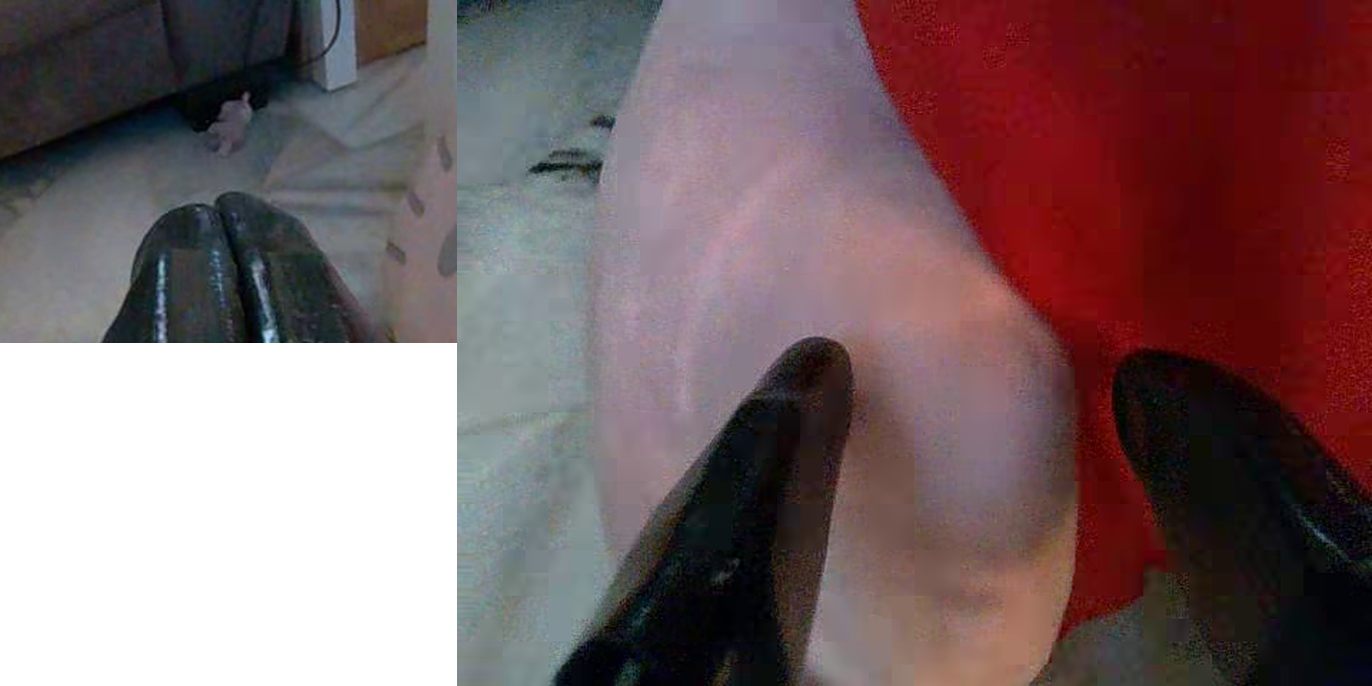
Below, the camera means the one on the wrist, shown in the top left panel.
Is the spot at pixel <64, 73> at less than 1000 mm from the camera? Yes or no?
Yes
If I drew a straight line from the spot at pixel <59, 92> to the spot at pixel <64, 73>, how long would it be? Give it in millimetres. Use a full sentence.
The actual distance between the spot at pixel <59, 92> and the spot at pixel <64, 73> is close to 27 mm.
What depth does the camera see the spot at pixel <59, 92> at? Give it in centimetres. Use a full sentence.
Measured from the camera, the spot at pixel <59, 92> is 82.9 cm away.
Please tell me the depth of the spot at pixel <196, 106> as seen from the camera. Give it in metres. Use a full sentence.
Along the camera's viewing axis, the spot at pixel <196, 106> is 0.953 m out.
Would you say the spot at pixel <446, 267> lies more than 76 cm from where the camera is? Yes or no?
No
